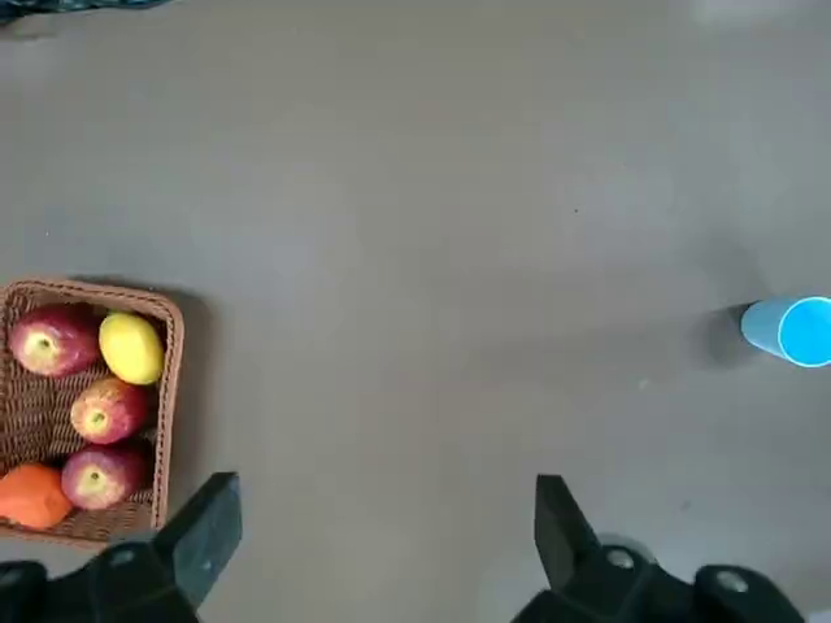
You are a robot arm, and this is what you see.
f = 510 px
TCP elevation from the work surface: 45.1 centimeters
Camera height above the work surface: 60.1 centimeters
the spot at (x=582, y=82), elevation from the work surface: 0.0 centimeters
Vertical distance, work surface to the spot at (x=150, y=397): 2.3 centimeters
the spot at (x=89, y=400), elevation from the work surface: 6.4 centimeters
